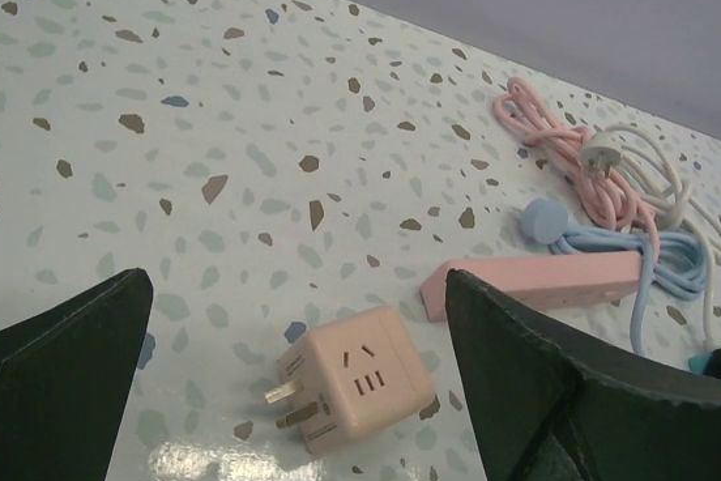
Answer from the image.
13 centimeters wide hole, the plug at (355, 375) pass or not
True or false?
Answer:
true
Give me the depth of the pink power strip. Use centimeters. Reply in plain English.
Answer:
35.1 centimeters.
